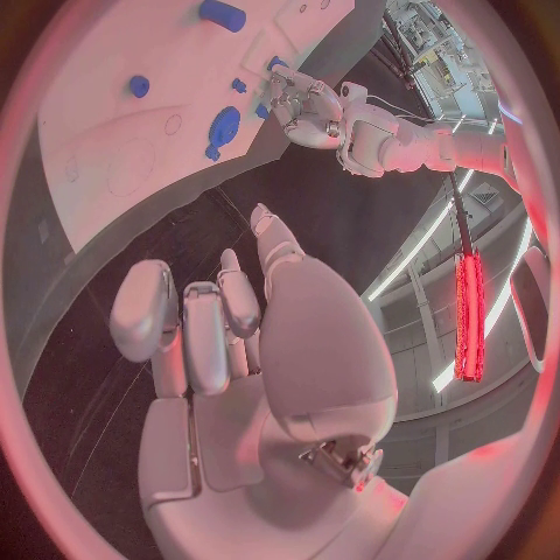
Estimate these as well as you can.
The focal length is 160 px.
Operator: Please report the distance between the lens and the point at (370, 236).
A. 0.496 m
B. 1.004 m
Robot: B
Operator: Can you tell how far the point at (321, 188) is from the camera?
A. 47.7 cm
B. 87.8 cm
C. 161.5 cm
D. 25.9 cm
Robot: B
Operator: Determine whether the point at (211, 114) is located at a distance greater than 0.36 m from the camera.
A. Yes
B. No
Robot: B
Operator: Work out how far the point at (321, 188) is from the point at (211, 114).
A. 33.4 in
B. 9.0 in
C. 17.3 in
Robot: A
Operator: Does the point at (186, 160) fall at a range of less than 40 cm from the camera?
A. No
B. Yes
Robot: B
